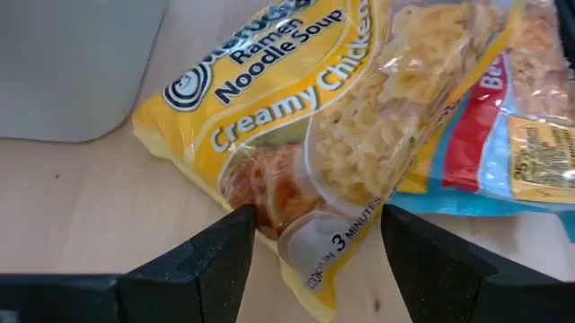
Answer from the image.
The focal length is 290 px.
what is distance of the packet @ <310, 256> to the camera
0.102 metres
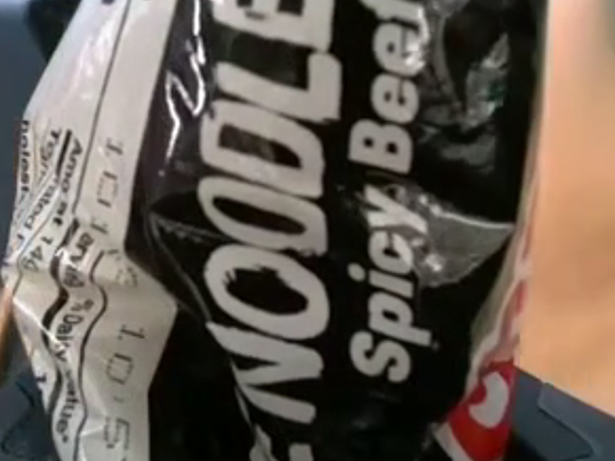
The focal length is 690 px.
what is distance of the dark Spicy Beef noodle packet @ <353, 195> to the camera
0.056 metres
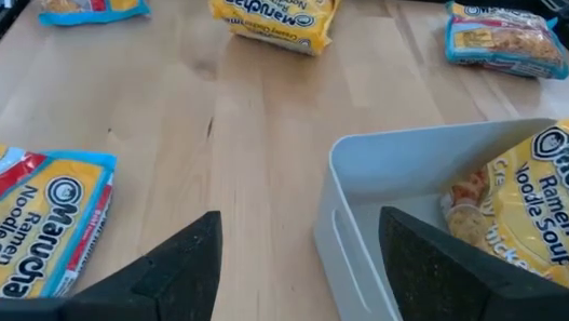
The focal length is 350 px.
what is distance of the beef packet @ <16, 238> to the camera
0.202 metres
